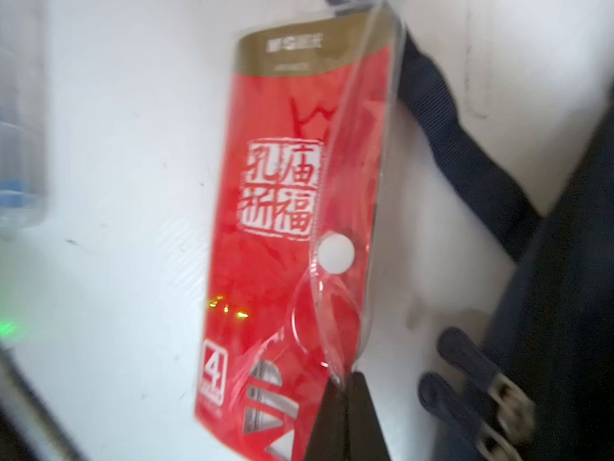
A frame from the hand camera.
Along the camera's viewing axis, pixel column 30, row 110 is 6.7 in out.
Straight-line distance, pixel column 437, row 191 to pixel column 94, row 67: 7.4 in.
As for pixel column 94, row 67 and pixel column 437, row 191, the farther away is pixel column 94, row 67.
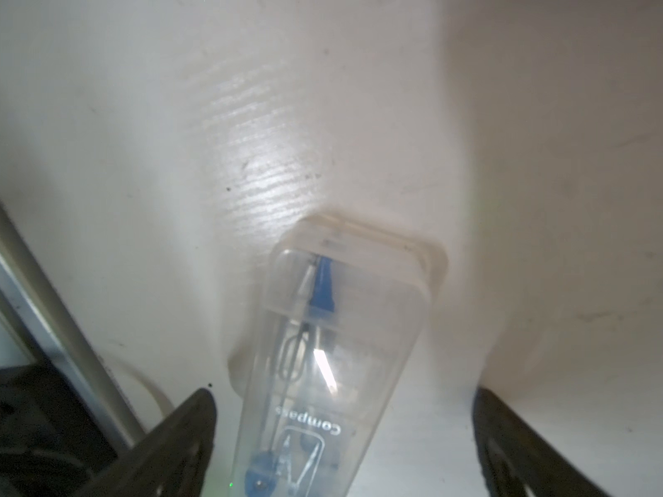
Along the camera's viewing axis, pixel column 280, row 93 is 2.7 in out.
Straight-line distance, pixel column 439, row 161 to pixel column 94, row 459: 6.9 in.
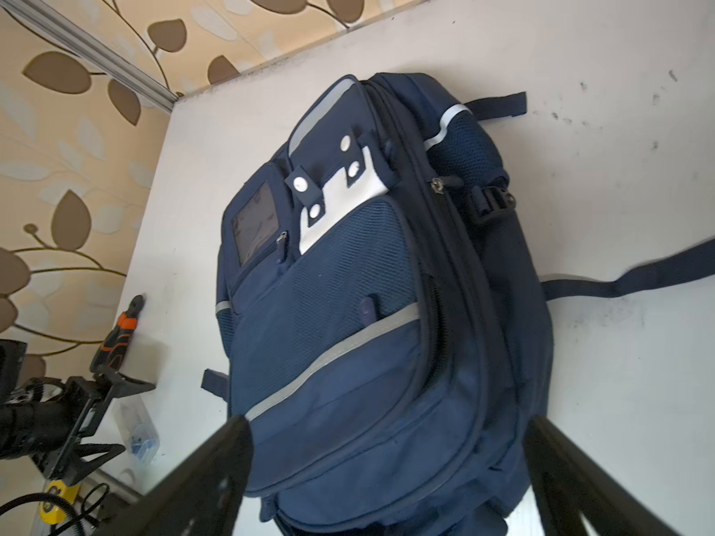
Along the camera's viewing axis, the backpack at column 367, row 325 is 7.9 in out.
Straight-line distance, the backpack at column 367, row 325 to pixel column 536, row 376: 4.7 in.
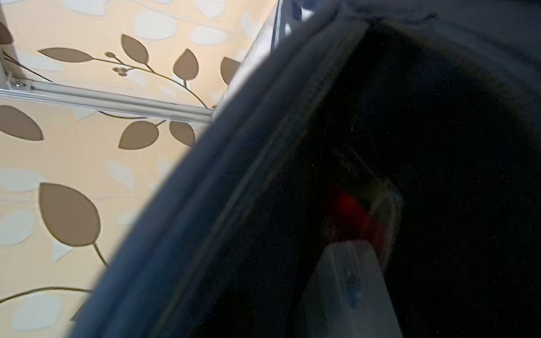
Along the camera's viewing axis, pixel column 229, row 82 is 30.2 in out.
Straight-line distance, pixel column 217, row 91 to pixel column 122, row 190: 12.6 in.
